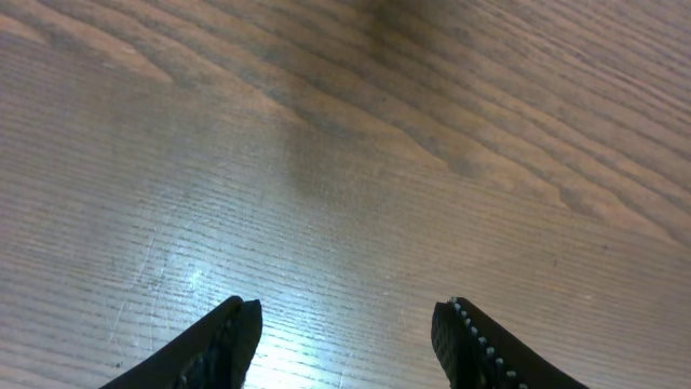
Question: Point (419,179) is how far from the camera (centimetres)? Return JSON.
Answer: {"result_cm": 21.1}

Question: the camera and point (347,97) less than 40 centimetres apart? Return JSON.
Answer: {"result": true}

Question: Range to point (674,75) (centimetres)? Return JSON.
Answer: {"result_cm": 22.8}

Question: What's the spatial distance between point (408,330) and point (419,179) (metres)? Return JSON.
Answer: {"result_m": 0.096}

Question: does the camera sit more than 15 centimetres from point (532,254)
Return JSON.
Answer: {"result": true}

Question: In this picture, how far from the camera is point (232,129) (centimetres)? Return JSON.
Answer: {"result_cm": 19.2}

